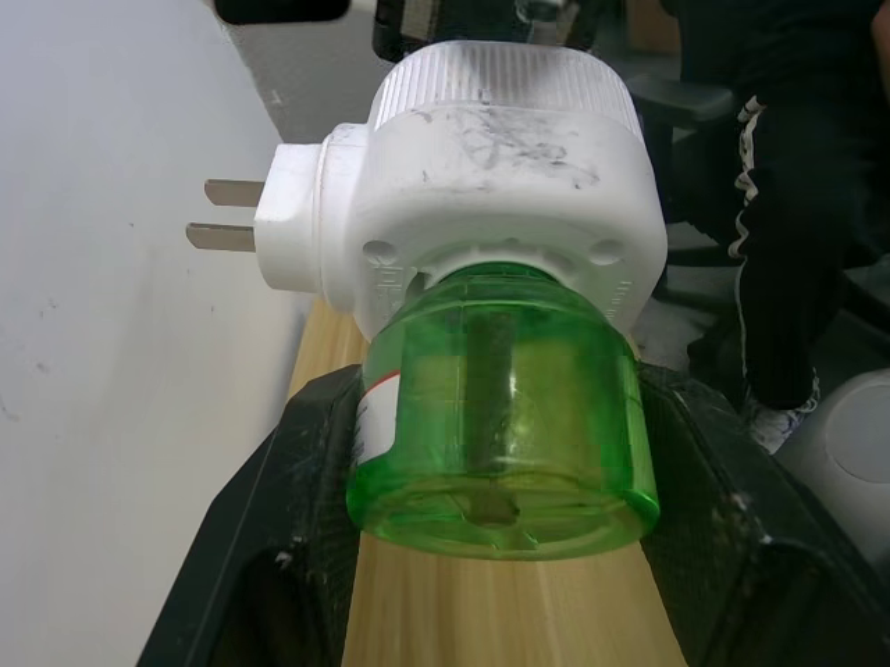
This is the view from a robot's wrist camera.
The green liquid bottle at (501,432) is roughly 1.5 inches across.
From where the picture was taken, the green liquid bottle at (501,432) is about 2.4 inches away.
